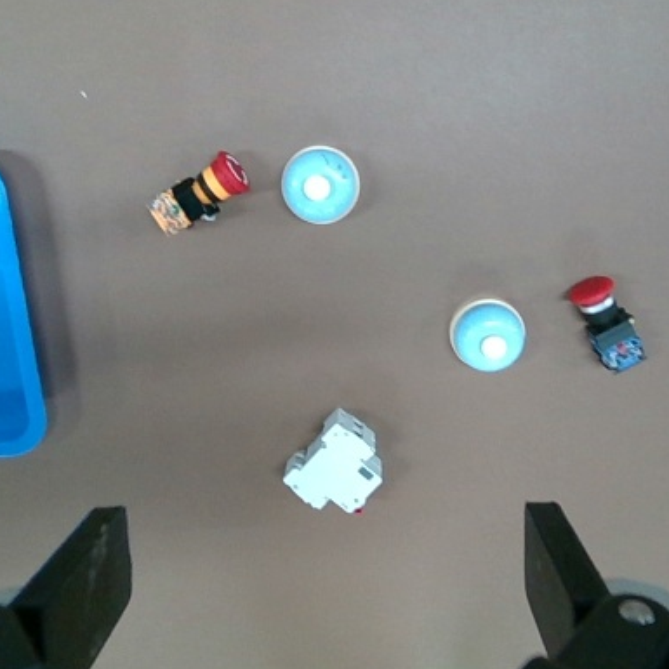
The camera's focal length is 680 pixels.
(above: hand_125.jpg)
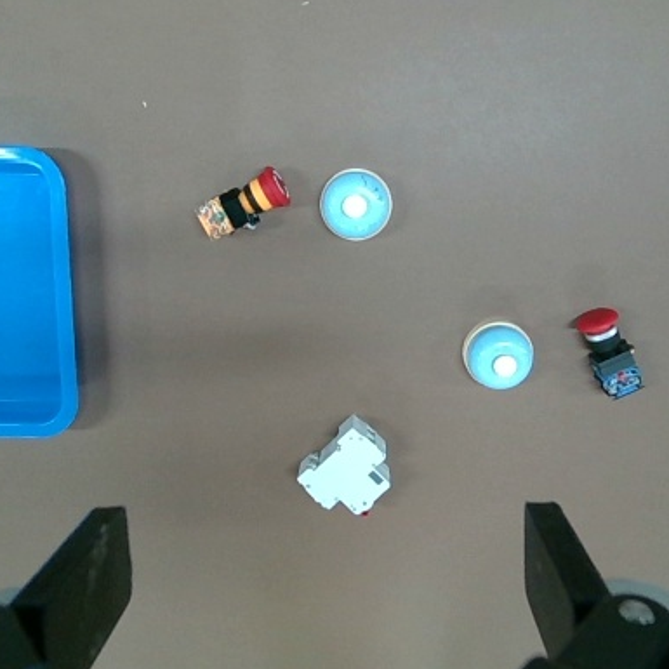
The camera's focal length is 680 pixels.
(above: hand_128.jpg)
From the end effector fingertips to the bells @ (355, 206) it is 42.4 centimetres.
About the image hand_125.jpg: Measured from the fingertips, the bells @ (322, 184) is 38.4 centimetres away.
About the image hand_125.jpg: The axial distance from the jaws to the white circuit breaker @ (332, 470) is 40.0 centimetres.
